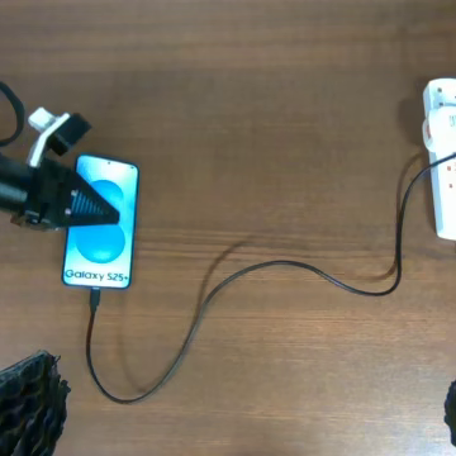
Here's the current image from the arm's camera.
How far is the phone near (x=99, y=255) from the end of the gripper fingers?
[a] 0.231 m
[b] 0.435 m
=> [b] 0.435 m
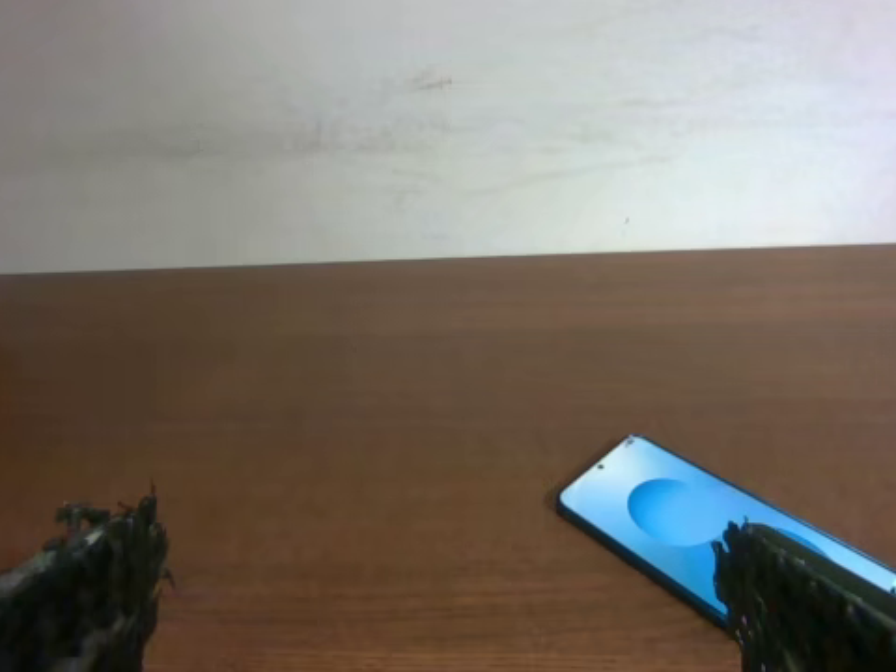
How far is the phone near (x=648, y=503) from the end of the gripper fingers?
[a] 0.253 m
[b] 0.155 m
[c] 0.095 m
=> [a] 0.253 m
